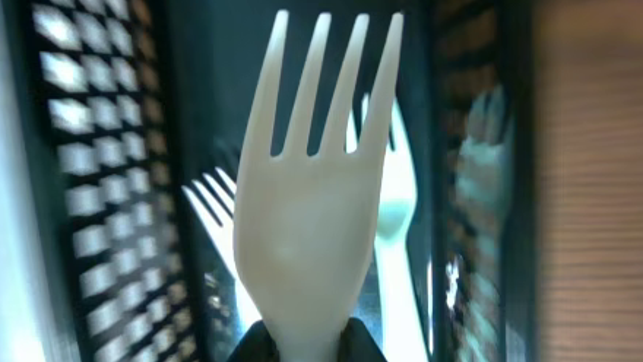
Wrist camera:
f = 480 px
Say the depth of pixel (x=455, y=333). Give it in inches.
7.9 inches
How much distance separates the camera from pixel (x=88, y=184) in inches?
8.0 inches
Along the viewing direction, how far away is pixel (x=582, y=76) in inches?
7.1 inches
In this picture, how far from the camera is pixel (x=253, y=67) in inches?
7.4 inches
